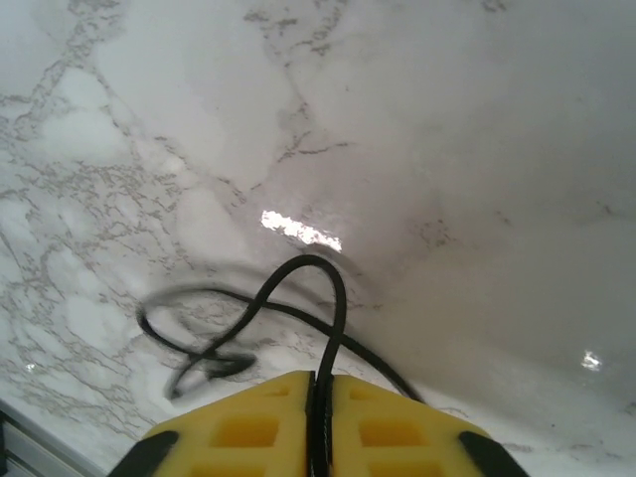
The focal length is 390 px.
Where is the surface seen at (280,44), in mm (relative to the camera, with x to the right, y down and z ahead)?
(-8, -43, 86)

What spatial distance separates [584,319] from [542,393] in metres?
0.02

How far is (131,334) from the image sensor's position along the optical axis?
0.452 ft

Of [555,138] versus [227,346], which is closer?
[555,138]

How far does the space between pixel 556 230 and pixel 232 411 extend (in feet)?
0.23

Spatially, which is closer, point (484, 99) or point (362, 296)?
point (484, 99)

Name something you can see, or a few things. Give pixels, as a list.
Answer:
- black cable [304,260]

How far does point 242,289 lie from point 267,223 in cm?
2.3

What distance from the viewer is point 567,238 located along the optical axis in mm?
77

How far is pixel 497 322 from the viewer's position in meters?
0.09

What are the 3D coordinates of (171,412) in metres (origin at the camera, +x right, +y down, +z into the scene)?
(-0.054, 0.063, 0.144)

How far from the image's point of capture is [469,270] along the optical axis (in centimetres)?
8.6

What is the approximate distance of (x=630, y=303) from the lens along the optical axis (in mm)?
76

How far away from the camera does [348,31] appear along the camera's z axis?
0.08 meters

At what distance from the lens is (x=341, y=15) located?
7.9cm

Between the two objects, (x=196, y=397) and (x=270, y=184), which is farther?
(x=196, y=397)

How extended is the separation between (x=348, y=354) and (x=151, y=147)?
3.08 inches

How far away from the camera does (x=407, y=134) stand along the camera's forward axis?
0.08 meters
